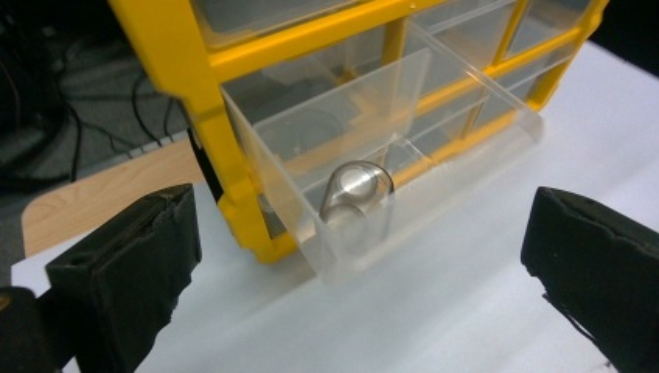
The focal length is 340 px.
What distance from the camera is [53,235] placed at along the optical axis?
364 millimetres

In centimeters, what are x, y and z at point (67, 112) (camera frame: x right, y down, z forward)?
(-109.4, -31.0, 139.6)

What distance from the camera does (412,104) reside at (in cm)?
22.9

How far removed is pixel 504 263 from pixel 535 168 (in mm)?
134

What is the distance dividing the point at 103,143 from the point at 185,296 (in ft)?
4.177

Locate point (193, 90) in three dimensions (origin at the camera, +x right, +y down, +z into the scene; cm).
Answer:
(-6.3, -4.4, 15.4)

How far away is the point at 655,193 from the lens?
1.198 feet

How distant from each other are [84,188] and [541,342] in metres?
0.500

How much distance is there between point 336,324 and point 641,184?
0.370 meters

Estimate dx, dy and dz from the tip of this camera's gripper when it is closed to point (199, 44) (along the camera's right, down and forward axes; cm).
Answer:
(-6.4, -6.8, 2.8)

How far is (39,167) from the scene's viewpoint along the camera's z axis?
1242 millimetres

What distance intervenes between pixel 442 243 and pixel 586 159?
21.8 centimetres

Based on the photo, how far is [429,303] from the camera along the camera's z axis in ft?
0.983

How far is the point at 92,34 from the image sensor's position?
1.507 metres

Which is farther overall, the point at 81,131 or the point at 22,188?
the point at 81,131

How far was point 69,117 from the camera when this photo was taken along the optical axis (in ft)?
4.532

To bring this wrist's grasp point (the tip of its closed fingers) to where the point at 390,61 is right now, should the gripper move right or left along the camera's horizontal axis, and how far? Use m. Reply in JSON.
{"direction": "right", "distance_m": 0.032}

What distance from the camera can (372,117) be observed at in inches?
8.57

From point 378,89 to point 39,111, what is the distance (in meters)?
1.683

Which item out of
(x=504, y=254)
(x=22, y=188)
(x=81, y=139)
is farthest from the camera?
(x=81, y=139)

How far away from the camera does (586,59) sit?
0.501m

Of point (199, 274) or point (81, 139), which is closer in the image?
point (199, 274)

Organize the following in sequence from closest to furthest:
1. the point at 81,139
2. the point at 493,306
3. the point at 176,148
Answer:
1. the point at 493,306
2. the point at 176,148
3. the point at 81,139

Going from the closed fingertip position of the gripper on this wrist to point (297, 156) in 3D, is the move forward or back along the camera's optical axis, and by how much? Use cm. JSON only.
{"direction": "forward", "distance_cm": 9.3}

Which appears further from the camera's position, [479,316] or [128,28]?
[479,316]

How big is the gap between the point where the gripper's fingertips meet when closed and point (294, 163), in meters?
0.103

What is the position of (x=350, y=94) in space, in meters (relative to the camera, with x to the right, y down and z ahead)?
(0.012, -0.053, 0.194)
